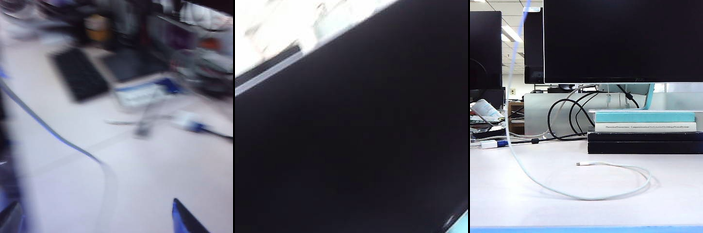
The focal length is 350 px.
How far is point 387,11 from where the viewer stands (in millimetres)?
499

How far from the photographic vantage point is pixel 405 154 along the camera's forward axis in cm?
48.6

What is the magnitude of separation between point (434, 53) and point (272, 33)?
433.1 cm

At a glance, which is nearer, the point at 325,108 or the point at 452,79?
the point at 325,108

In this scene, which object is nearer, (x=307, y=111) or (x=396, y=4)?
(x=307, y=111)

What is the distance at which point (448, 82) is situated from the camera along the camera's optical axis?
0.54 metres

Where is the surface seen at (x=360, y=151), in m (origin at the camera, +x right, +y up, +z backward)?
(0.012, -0.045, -0.453)

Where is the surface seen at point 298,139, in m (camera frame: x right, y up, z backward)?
(-0.062, -0.027, -0.413)

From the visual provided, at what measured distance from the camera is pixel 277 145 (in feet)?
1.31

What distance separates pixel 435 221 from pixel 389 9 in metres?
0.30

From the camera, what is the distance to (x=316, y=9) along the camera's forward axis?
4897 millimetres

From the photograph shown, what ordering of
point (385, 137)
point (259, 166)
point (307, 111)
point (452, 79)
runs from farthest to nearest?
point (452, 79) → point (385, 137) → point (307, 111) → point (259, 166)

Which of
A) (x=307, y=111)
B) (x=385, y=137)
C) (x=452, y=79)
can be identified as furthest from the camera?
(x=452, y=79)

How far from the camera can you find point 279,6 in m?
4.68

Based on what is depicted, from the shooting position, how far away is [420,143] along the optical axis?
50.1cm

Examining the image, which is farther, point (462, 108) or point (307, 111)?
point (462, 108)

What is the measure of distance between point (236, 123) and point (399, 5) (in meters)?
0.28

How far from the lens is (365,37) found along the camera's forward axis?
47.9cm

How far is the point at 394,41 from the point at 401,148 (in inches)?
5.80

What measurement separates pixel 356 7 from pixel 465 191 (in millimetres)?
4833

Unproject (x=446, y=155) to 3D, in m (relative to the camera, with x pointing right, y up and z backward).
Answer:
(0.135, -0.056, -0.524)

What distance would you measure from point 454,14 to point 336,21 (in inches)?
180.94

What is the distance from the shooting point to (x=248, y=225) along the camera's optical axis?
1.208ft
